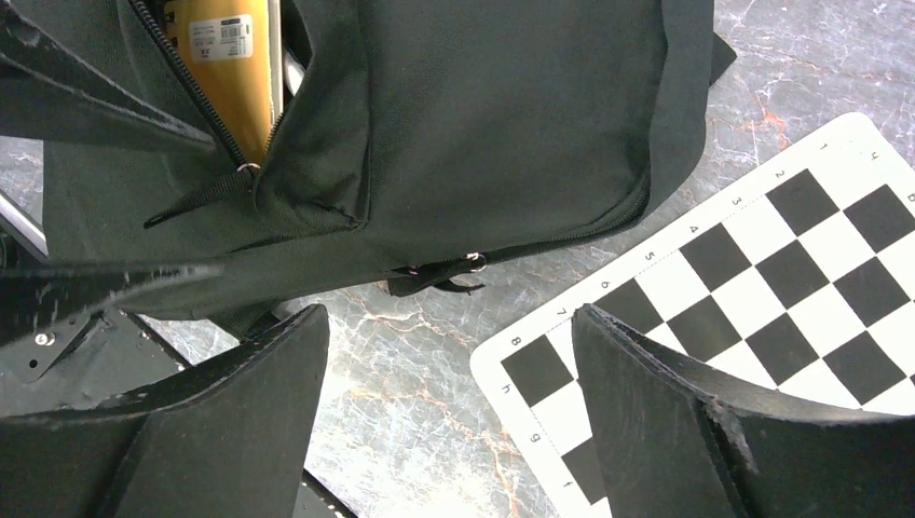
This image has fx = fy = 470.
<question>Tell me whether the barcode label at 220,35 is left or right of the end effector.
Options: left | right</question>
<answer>left</answer>
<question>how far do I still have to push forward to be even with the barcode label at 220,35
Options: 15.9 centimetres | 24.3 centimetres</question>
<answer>15.9 centimetres</answer>
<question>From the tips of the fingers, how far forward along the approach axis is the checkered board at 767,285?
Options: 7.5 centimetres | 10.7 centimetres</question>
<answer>10.7 centimetres</answer>
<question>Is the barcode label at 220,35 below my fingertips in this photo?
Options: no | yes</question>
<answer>no</answer>
